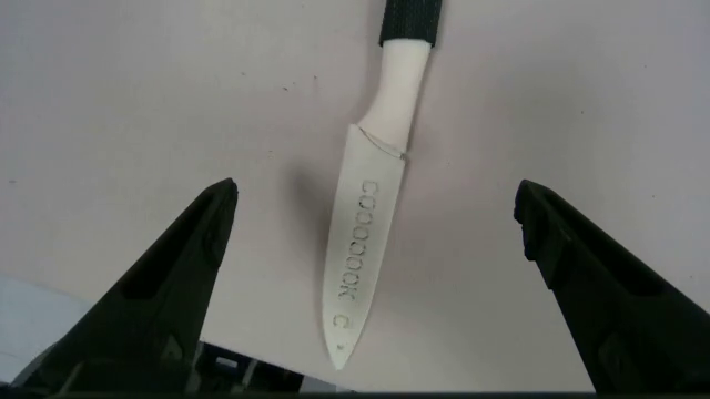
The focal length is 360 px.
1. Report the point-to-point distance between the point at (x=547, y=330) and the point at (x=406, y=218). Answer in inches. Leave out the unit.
3.3
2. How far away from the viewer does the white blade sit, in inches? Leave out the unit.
5.9
